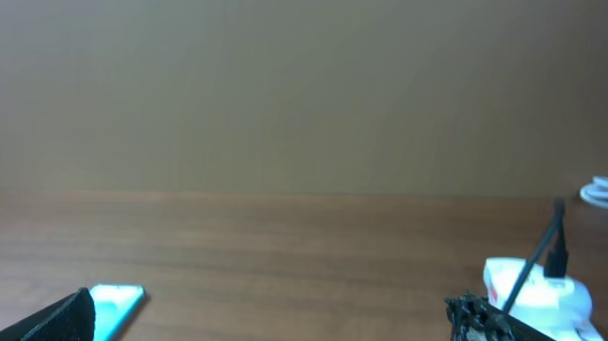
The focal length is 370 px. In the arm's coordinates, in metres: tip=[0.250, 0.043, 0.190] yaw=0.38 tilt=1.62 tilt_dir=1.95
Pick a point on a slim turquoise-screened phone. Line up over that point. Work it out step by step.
Slim turquoise-screened phone: at (118, 299)
Spot straight below the gripper: below the image
Offset right in the image ≈ -0.188 m
Offset up in the image ≈ 0.254 m
Image right, in the arm's axes = (cos(yaw), sin(yaw)) = (cos(0.38), sin(0.38)) = (0.929, 0.371)
Image up, in the arm's axes = (-sin(yaw), cos(yaw)) = (-0.371, 0.929)
Move = offset right · image right + offset up · image up = -0.188 · (0.929, 0.371) + 0.254 · (-0.371, 0.929) = (-0.269, 0.166) m
Target = tip + move = (0.250, 0.043) + (-0.269, 0.166) = (-0.019, 0.209) m
Distance to move = √((-0.269)² + 0.166²) = 0.316 m
Lined up before moving (within 0.02 m)? 0.316 ≥ 0.02, so no
